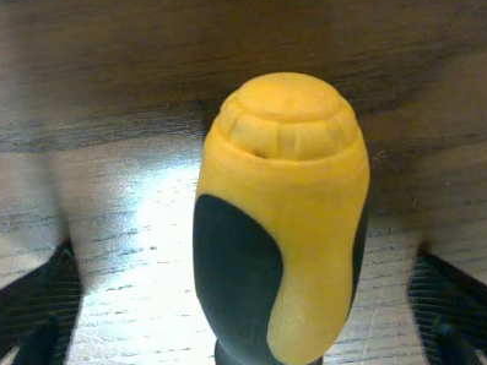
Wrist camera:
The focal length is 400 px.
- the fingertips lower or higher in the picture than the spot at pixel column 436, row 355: higher
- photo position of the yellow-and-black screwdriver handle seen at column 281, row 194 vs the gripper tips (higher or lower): higher
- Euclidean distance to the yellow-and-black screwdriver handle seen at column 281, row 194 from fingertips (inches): 2
